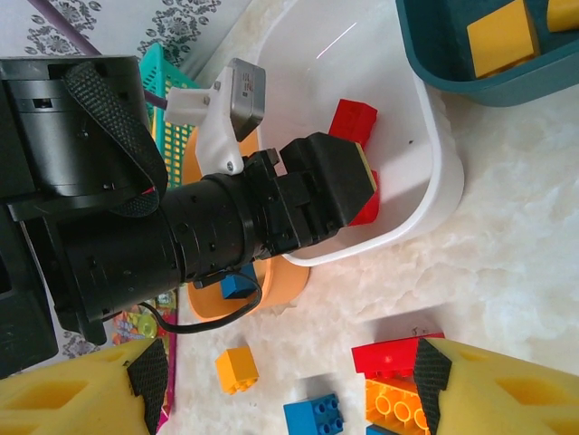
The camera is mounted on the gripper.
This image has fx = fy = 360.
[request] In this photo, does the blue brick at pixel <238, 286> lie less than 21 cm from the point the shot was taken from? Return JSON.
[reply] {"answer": false}
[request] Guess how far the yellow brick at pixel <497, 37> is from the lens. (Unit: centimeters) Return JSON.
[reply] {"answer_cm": 21.6}
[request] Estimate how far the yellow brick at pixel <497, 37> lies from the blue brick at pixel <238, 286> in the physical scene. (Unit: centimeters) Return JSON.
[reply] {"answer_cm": 32.1}
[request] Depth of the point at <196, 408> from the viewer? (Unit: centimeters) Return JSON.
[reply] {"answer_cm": 50.2}
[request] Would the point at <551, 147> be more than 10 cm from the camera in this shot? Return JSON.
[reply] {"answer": true}
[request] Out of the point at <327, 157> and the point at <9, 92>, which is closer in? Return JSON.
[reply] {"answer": "point at <9, 92>"}
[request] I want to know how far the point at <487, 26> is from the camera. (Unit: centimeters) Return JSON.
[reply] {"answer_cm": 22.1}
